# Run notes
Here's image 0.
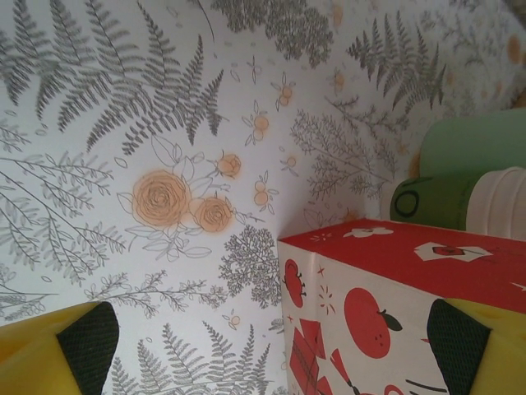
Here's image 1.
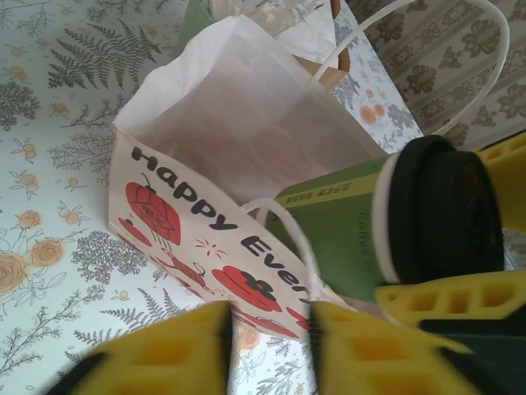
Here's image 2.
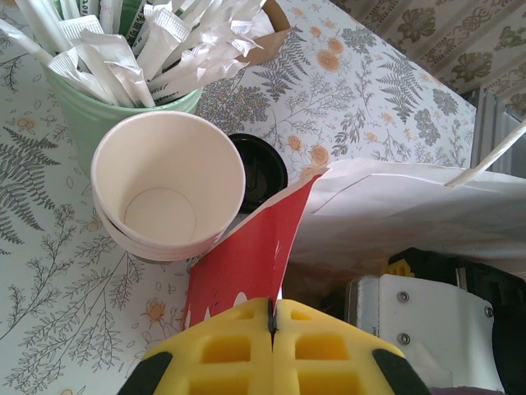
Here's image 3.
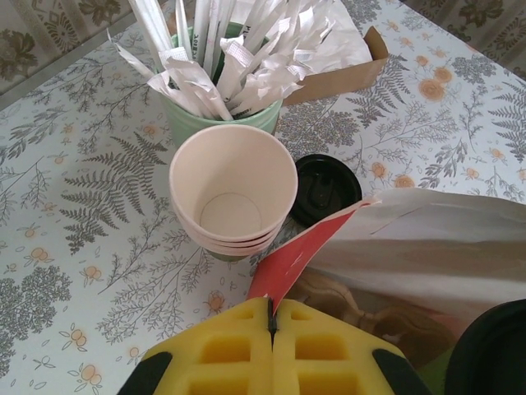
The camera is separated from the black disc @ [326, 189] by thirty-eight centimetres.
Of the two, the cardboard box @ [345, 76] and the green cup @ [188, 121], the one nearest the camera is the green cup.
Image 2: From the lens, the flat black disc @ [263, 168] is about thirty-eight centimetres away.
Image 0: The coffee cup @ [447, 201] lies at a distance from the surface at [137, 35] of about twenty-seven centimetres.
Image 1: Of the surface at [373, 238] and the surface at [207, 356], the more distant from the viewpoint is the surface at [373, 238].
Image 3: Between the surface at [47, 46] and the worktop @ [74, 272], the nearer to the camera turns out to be the worktop @ [74, 272].
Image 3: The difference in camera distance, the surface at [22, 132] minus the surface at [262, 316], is thirty centimetres.
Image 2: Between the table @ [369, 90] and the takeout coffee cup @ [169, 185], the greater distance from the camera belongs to the table.
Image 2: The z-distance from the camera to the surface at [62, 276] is twenty-nine centimetres.
